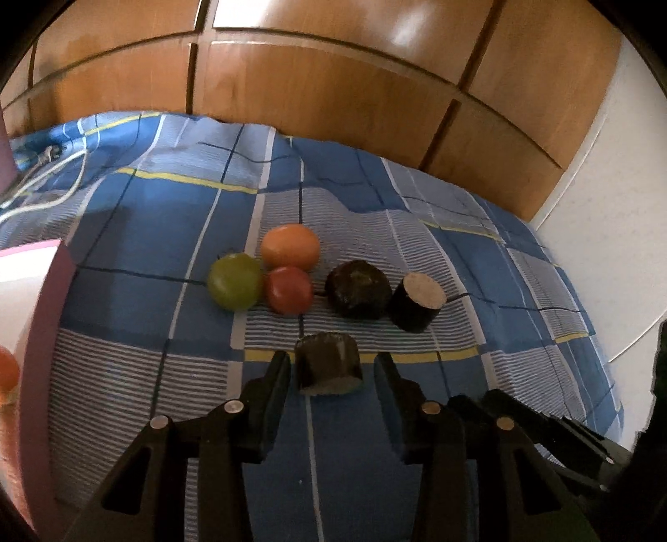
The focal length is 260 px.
For this image, determine the depth of pixel (x=337, y=104).
29.1 centimetres
Estimate the camera's range to pixel (x=464, y=325).
17.4 centimetres
Compute the depth of pixel (x=195, y=128) in camera coordinates.
23.8 centimetres
Which one's further back, pixel (x=384, y=449) or pixel (x=484, y=326)?
pixel (x=484, y=326)
quick q: pixel (x=156, y=300) under 8.1 centimetres from the cam?
nope
